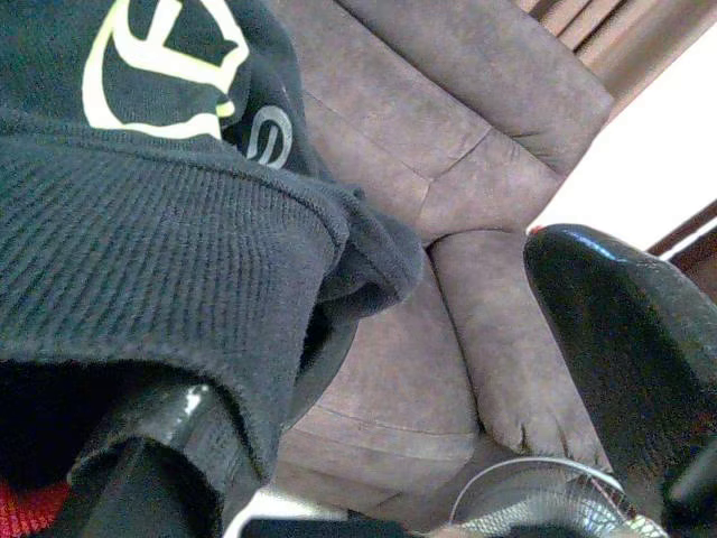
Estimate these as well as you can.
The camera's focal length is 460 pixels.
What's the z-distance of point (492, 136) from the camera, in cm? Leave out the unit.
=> 100.7
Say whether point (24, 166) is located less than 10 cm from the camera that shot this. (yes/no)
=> yes
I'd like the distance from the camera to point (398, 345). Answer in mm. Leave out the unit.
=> 736
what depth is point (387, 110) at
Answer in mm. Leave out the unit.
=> 913
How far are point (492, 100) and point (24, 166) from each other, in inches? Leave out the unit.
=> 40.6
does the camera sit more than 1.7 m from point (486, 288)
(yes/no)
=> no
